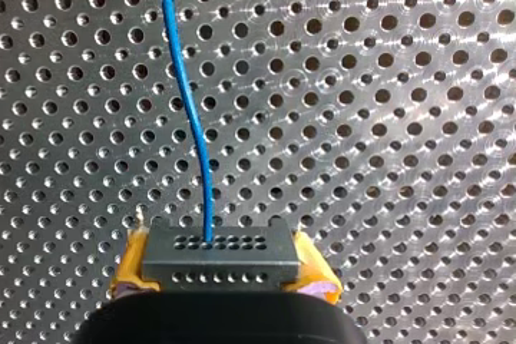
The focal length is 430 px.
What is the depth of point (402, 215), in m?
0.277
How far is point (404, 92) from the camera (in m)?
0.248
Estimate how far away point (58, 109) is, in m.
0.271
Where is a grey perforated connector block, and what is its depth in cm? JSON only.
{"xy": [247, 261], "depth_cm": 12.2}
